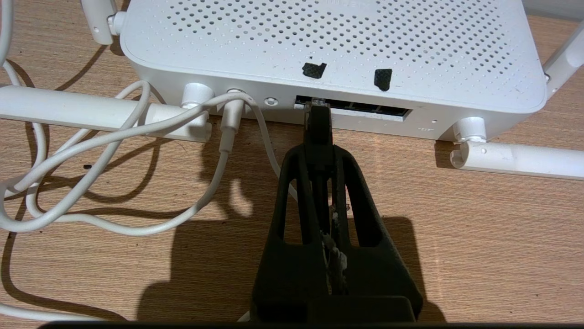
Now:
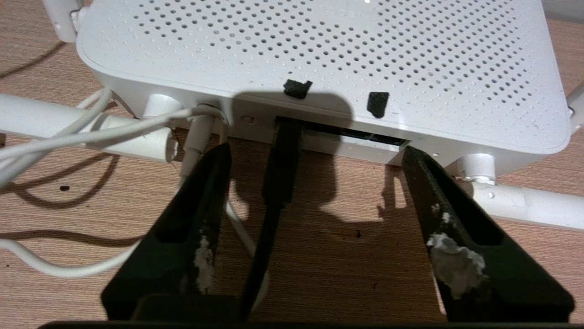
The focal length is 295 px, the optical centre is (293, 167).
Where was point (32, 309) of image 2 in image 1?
[63, 268]
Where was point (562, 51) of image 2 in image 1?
[539, 44]
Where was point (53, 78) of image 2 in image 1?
[74, 70]
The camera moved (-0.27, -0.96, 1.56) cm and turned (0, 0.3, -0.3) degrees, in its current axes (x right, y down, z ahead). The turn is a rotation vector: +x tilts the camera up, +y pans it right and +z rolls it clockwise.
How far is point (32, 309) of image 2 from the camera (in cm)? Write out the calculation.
In image 1: (63, 268)
Lens distortion: too large to triangulate
Depth ≈ 10.5 cm
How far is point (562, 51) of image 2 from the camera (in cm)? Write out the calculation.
In image 1: (539, 44)
Lens distortion: small
Without the rotation = (539, 44) rotated by (0, -0.3, 0.3) degrees = (537, 46)
Disparity in x = 537 - 562 = -25 px
Pixels from centre = 537 - 293 = 244 px
Depth = (focal length · move right - pixels from centre · move ahead) / disparity = (295 · (-0.27) - 244 · 1.56) / (-25) = (-79.65 - 380.64) / (-25) = -460.29 / (-25) = 18.4 cm
